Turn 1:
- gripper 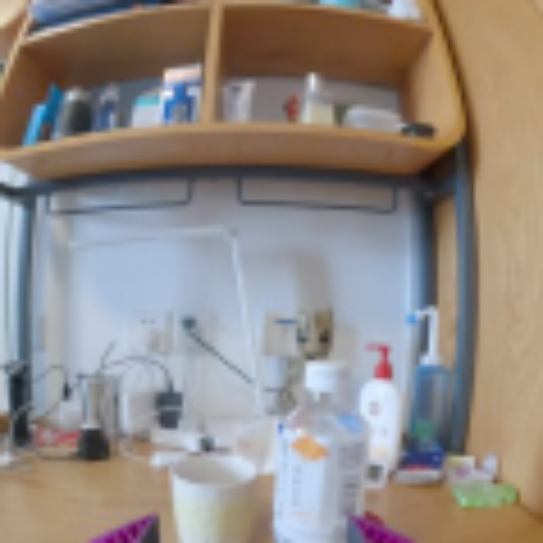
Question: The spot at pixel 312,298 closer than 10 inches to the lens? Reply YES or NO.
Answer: NO

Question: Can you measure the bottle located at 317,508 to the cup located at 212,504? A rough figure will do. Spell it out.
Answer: six inches

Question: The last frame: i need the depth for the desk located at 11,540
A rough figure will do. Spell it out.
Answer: eleven inches

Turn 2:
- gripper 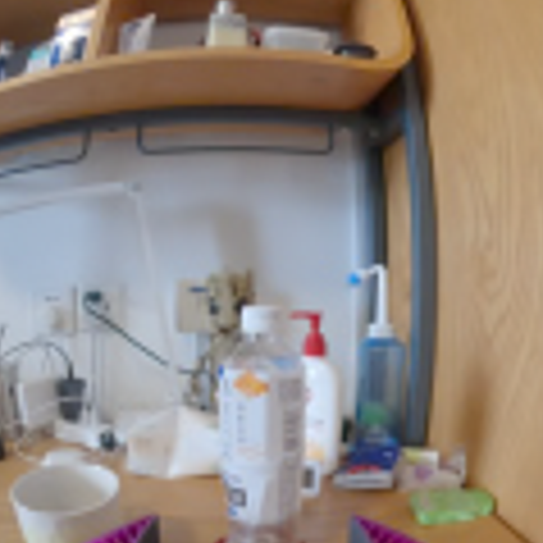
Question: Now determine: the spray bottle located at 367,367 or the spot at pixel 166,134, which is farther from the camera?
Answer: the spot at pixel 166,134

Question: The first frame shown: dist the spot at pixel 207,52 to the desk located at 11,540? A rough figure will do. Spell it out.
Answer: twenty-eight inches

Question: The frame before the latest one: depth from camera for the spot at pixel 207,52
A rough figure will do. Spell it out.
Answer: twenty-two inches

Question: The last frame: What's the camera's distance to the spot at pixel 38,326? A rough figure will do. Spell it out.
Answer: twenty-four inches

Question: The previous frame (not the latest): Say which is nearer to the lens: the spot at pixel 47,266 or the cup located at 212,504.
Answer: the cup located at 212,504

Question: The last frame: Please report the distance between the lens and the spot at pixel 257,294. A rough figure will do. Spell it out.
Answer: twenty-six inches

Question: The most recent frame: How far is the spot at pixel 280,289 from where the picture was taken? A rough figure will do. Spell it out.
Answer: twenty-six inches

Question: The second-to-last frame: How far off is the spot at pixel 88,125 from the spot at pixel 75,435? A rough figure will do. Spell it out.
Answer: twenty-three inches

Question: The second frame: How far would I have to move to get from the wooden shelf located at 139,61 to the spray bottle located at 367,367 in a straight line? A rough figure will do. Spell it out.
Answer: twenty inches

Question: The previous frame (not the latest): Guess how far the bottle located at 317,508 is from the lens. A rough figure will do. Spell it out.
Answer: eight inches

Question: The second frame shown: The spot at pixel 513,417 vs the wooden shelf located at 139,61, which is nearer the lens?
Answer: the spot at pixel 513,417

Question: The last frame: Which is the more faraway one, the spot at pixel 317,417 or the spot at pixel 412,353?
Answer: the spot at pixel 412,353

